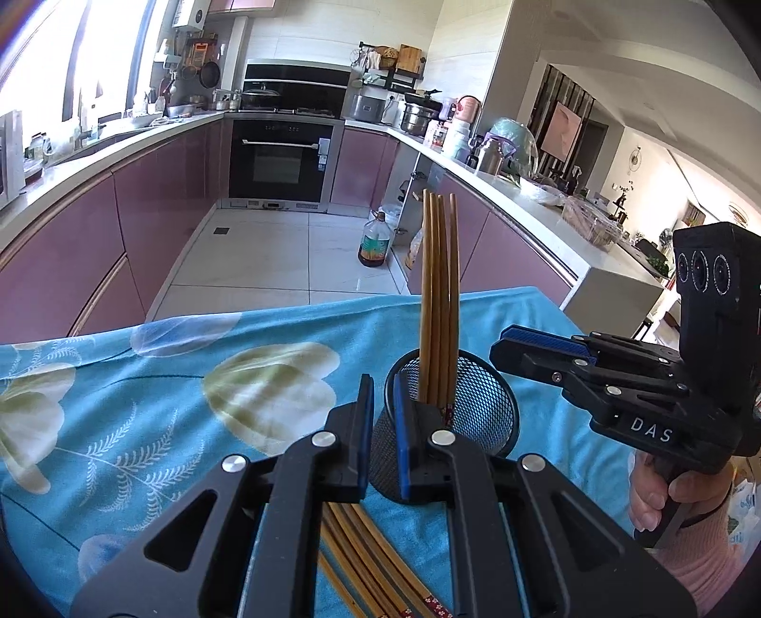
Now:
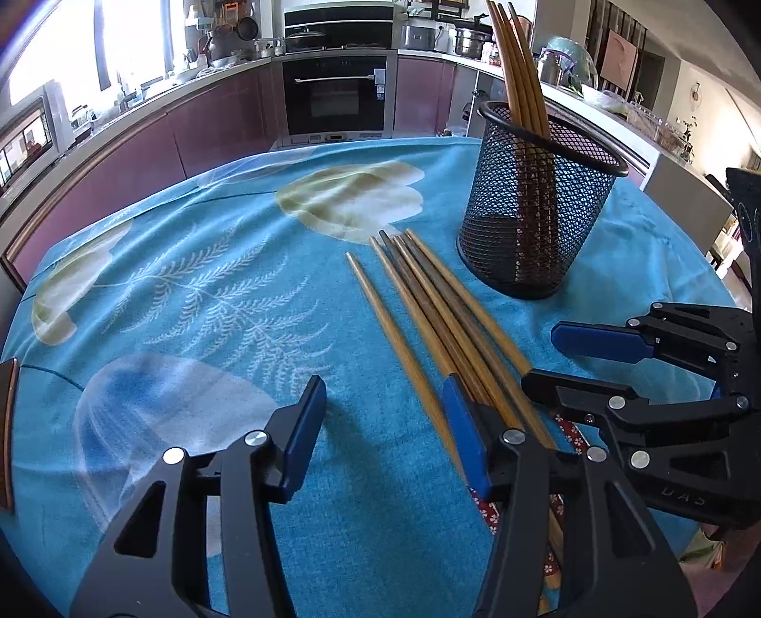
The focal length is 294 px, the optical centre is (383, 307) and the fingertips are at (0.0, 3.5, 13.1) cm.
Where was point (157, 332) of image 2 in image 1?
[132, 521]
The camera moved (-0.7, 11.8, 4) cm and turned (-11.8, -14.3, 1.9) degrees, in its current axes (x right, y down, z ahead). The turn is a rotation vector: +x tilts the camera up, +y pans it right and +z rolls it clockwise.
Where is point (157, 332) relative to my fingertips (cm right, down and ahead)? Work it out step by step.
Same point in image 1: (132, 521)
Lens distortion: too large to triangulate
Depth by eye ≈ 13.7 cm
Right of the camera ≈ -13.5 cm
Down from the camera ≈ 1.5 cm
From the fingertips = (right, down, depth) - fingertips = (-13.5, 1.5, 13.7) - (0.0, 3.5, 13.1) = (-13.5, -2.0, 0.6) cm
If I closed now, would that point be between the fingertips? no
